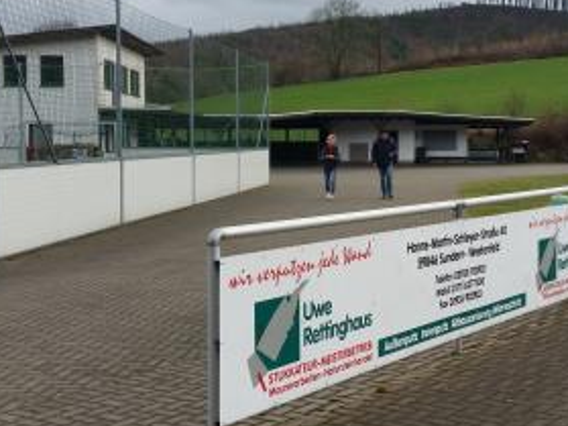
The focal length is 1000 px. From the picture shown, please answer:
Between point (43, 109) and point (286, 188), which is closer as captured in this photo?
point (43, 109)

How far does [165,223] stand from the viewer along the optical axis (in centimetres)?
1738

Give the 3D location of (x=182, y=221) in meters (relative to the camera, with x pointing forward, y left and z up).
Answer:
(17.76, 1.77, -0.14)

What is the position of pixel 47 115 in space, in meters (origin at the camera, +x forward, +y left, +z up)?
(14.26, 3.29, 1.37)

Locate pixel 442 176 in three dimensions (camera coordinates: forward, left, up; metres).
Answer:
(34.54, -5.52, 1.27)

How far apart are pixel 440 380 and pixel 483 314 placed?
0.75 meters

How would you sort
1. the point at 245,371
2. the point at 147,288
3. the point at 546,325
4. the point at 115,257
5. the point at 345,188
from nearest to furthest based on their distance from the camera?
the point at 245,371
the point at 546,325
the point at 147,288
the point at 115,257
the point at 345,188

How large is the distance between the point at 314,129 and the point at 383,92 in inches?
983

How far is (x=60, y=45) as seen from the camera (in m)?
14.7

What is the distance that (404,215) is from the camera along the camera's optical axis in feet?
19.8

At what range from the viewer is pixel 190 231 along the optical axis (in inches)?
632

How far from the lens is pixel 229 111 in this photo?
947 inches

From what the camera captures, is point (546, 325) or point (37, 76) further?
point (37, 76)

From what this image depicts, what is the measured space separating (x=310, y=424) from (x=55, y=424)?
1.34 metres

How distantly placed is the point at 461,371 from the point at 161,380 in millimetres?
1894

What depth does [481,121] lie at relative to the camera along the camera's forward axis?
50.5 meters

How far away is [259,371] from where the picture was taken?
192 inches

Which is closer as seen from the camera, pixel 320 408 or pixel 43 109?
pixel 320 408

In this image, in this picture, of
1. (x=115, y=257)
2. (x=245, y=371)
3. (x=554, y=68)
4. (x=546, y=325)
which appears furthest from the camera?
(x=554, y=68)

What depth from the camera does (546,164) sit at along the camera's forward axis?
50678 millimetres

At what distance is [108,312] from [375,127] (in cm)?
4170

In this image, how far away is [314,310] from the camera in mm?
5142

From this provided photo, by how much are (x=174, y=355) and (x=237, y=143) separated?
18.3m
